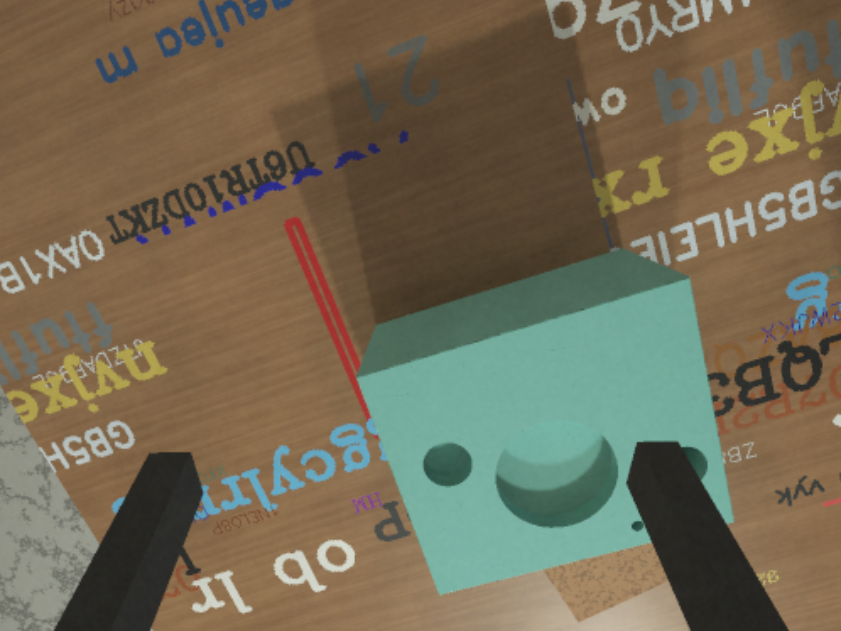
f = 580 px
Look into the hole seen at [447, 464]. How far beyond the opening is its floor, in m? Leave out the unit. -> 0.010
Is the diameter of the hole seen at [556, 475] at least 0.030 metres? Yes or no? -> yes
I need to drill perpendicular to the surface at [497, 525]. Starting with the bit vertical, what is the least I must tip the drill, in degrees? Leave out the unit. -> 0
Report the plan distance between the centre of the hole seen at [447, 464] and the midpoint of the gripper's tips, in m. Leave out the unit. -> 0.057
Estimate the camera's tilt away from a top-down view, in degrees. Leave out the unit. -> 14
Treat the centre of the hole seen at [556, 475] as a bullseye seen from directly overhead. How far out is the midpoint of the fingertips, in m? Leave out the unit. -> 0.081
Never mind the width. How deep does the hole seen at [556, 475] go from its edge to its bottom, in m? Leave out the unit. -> 0.010
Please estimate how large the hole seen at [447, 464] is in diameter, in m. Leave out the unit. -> 0.020
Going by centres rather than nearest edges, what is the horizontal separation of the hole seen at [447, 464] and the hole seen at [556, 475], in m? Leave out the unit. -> 0.045
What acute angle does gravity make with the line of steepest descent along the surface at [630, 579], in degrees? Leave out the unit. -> 90
